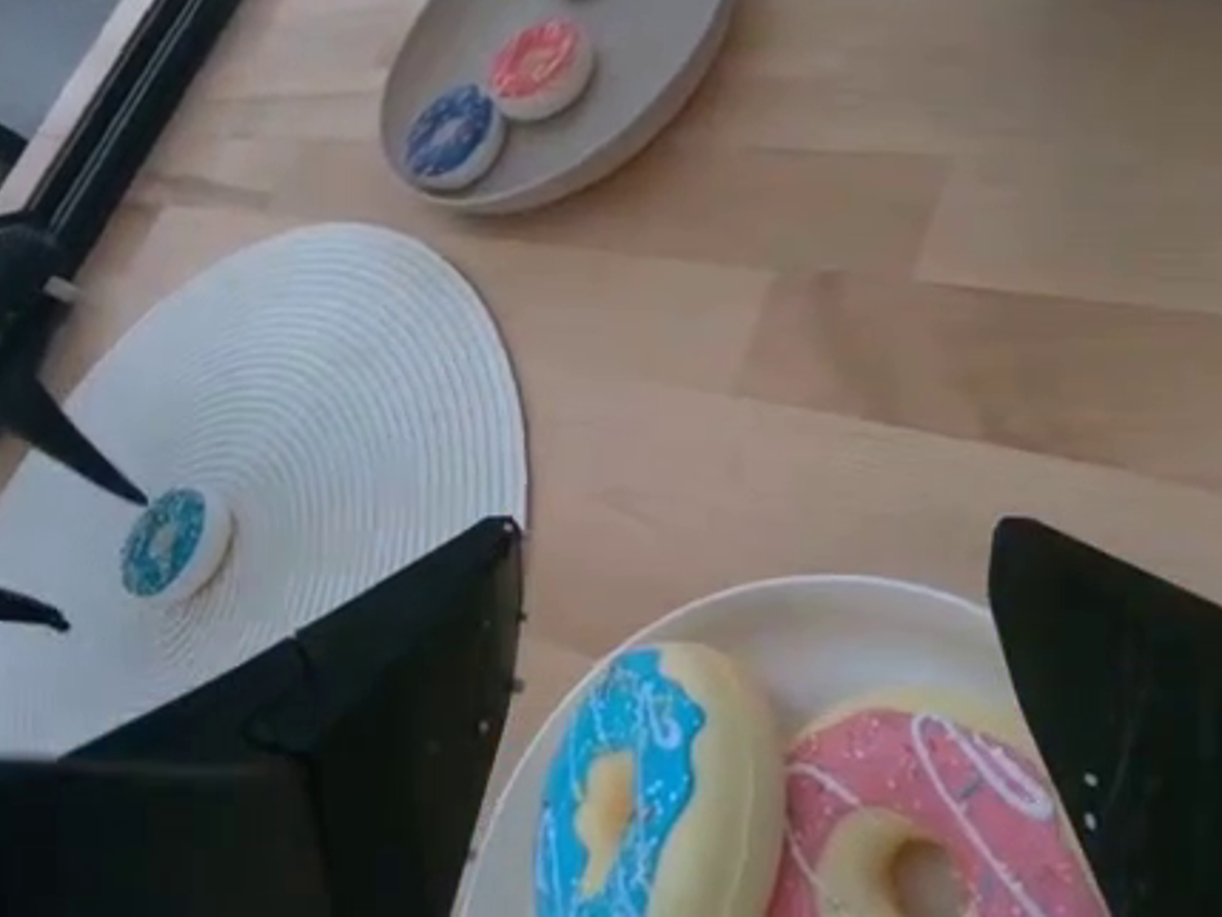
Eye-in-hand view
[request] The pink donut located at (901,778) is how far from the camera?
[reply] Looks like 0.200 m.
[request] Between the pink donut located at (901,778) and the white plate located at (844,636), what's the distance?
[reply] Close to 0.044 m.
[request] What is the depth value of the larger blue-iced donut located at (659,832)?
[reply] Somewhere near 0.193 m.
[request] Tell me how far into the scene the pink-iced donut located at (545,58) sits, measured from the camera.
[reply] Roughly 0.395 m.
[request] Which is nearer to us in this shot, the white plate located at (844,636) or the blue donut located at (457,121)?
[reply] It's the white plate.
